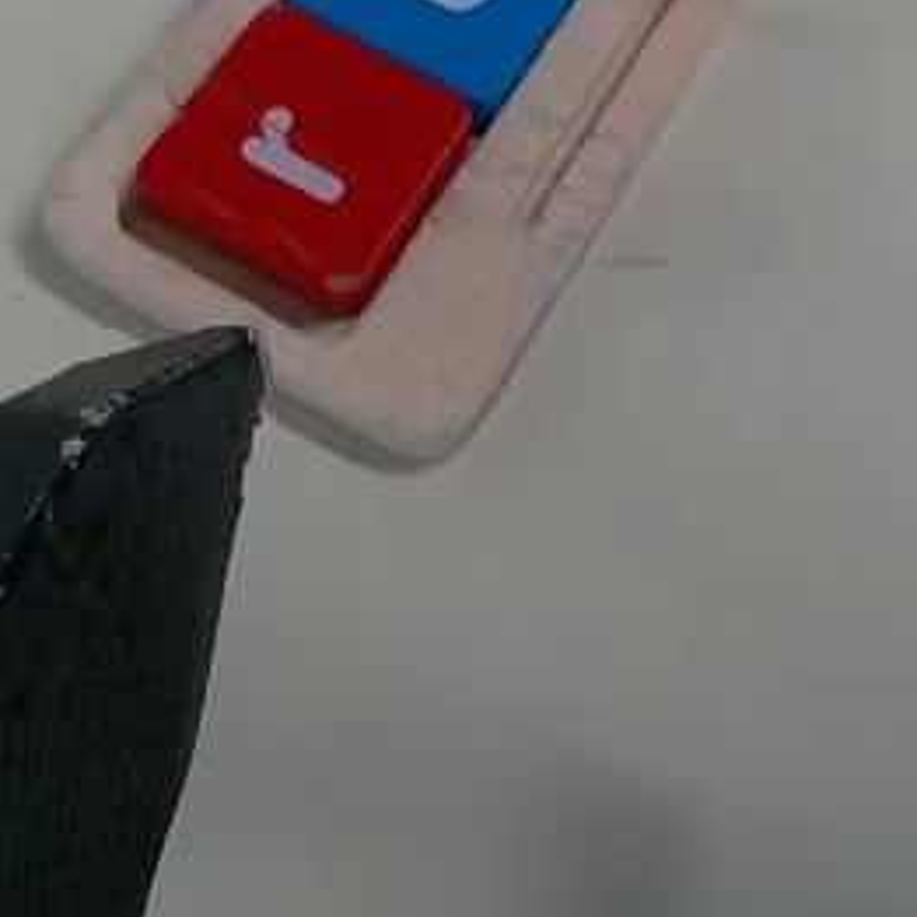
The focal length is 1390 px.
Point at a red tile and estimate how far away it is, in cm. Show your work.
Location: (313, 152)
Edge pixels: (196, 94), (422, 220)
Size in the image = √((422 - 196)² + (220 - 94)²) = 259 px
Physical size ≈ 3.2 cm
Distance = focal length × physical size / size in the image = 1390 × 3.2 / 259 = 17.2 cm
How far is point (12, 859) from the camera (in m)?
0.064
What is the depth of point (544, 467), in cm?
16.4
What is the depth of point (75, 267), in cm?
16.4
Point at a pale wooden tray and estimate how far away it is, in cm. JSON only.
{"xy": [407, 376], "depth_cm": 16.6}
